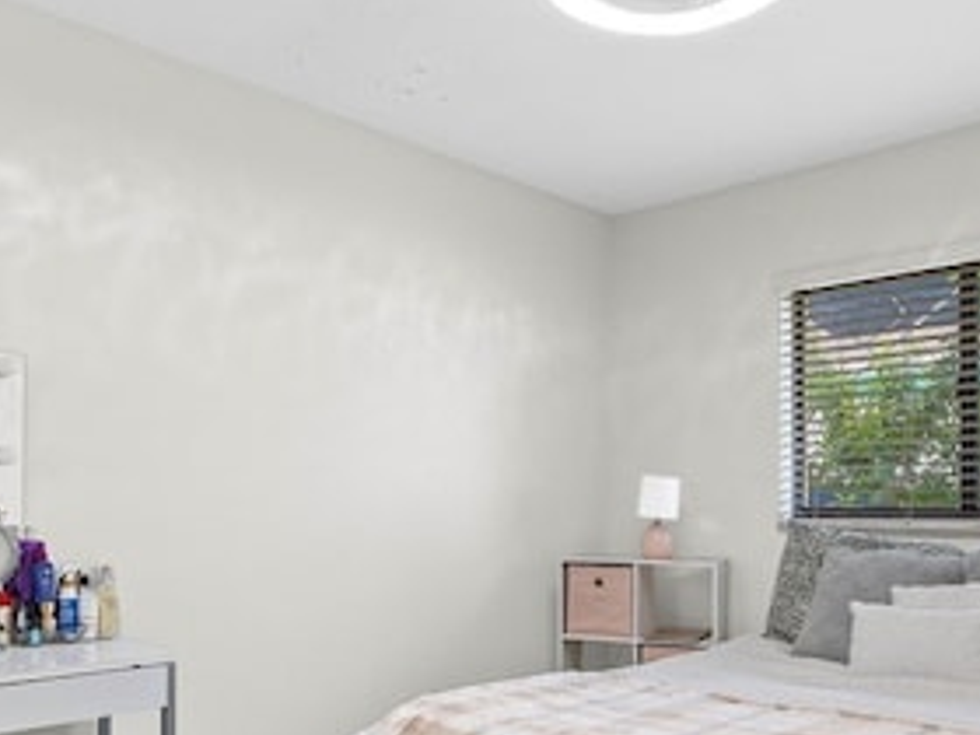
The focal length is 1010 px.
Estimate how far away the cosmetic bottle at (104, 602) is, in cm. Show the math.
Edge pixels: (100, 564), (109, 639)
Physical size ~ 21.0 cm
Size in pixels = sqrt((109 - 100)**2 + (639 - 564)**2) = 76 px
Depth = focal length * physical size / size in pixels = 1010 * 21.0 / 76 = 279.1 cm
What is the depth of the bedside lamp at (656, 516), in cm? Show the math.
Edge pixels: (661, 474), (654, 560)
Physical size ~ 34.5 cm
Size in pixels = sqrt((661 - 654)**2 + (560 - 474)**2) = 86 px
Depth = focal length * physical size / size in pixels = 1010 * 34.5 / 86 = 405.2 cm
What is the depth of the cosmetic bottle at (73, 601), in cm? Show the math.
Edge pixels: (76, 569), (74, 642)
Physical size ~ 19.6 cm
Size in pixels = sqrt((76 - 74)**2 + (642 - 569)**2) = 73 px
Depth = focal length * physical size / size in pixels = 1010 * 19.6 / 73 = 271.2 cm
